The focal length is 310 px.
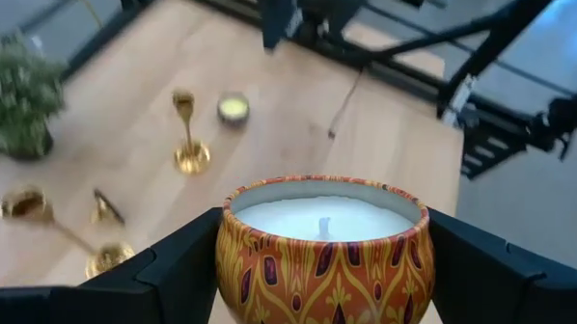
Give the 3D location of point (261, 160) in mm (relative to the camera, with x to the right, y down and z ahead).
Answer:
(-50, -3, 590)

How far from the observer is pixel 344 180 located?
114 mm

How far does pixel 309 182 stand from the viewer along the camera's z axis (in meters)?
0.114

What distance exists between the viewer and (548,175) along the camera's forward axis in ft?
6.207

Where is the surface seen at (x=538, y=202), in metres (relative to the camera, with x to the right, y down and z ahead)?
(1.420, 0.227, 1.772)

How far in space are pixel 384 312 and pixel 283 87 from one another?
2.146 ft

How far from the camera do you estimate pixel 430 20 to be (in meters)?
2.417

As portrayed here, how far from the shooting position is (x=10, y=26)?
167.7 centimetres

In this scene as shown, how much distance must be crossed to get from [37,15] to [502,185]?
2.828 metres

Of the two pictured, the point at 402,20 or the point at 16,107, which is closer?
the point at 16,107

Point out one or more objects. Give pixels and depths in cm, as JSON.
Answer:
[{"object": "orange patterned tin", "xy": [325, 248], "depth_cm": 6.5}]

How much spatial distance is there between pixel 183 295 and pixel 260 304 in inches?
0.72

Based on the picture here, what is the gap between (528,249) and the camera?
1.601m

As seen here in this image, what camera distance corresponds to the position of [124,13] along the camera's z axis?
2.256 ft

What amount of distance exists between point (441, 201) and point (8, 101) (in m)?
0.574

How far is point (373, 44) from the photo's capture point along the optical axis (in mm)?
810

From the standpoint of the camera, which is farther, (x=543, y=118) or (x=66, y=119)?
(x=543, y=118)

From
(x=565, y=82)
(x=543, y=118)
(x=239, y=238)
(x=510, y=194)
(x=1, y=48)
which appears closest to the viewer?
(x=239, y=238)
